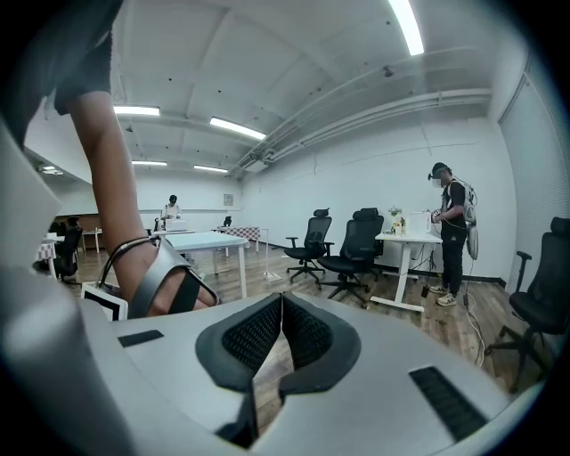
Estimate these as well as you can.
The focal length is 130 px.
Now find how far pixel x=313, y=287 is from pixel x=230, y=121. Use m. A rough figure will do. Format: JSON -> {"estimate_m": 3.2}
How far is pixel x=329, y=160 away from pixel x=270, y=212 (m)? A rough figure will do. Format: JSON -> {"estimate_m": 2.6}
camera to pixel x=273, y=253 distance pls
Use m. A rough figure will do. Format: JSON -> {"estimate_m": 3.7}
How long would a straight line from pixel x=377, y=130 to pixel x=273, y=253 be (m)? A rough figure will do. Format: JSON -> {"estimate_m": 3.8}
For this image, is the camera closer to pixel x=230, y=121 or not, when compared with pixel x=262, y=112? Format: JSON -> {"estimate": true}
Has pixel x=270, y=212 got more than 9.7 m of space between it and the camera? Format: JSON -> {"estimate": false}
